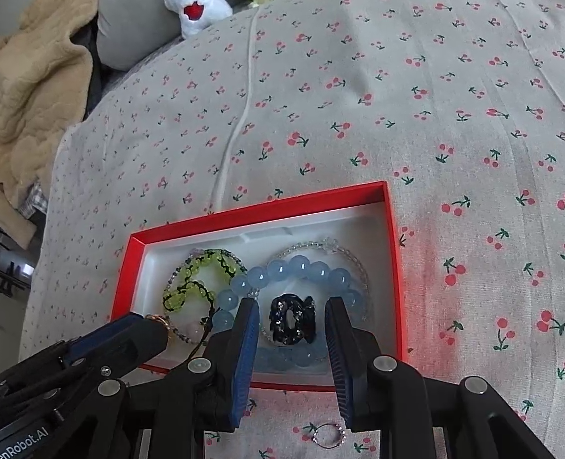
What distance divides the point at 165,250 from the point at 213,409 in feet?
0.519

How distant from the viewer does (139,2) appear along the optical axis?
509 millimetres

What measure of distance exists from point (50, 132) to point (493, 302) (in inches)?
41.76

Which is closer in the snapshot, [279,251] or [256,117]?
[279,251]

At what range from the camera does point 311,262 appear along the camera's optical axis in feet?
0.513

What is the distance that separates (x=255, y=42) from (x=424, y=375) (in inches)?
14.84

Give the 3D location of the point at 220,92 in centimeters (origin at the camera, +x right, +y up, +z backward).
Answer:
(-7.5, 16.3, -33.3)

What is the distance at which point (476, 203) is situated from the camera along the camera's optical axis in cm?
15.7

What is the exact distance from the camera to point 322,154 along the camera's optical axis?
0.725 ft

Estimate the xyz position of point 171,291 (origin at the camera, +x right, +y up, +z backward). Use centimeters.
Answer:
(-7.0, -3.9, -18.0)

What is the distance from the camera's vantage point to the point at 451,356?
129 mm

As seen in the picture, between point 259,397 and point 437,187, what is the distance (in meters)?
0.173

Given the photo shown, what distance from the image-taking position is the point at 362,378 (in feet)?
0.242

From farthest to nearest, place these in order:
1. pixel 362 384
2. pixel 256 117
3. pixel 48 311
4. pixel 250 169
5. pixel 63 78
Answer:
pixel 63 78
pixel 48 311
pixel 256 117
pixel 250 169
pixel 362 384

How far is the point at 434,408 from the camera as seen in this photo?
0.199 feet

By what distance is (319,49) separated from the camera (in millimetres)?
275

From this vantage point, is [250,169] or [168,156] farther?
[168,156]
